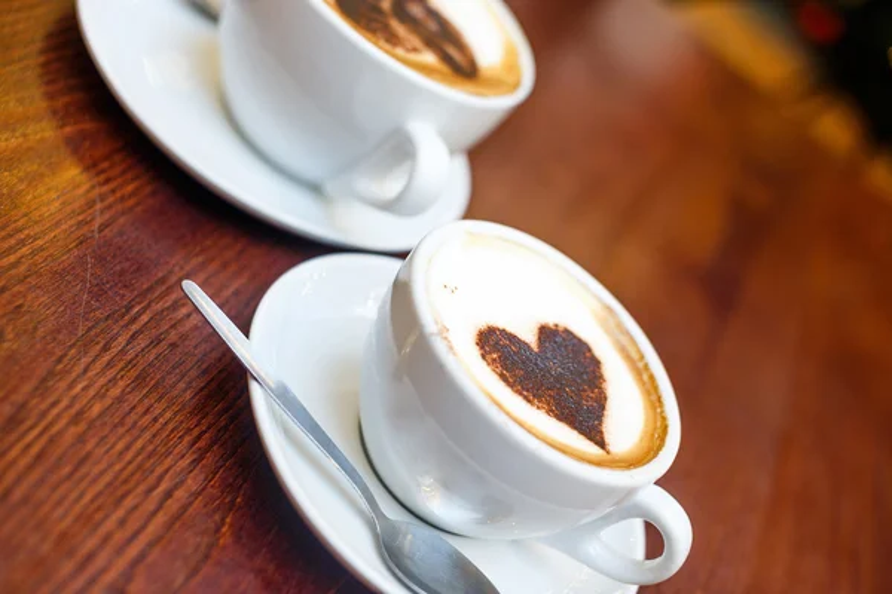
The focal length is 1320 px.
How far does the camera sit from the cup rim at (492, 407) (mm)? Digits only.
351
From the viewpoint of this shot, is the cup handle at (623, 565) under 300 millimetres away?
no
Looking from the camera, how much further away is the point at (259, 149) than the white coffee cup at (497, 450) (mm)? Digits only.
121
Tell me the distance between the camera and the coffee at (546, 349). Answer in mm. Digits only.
401
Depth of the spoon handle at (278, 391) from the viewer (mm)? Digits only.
371
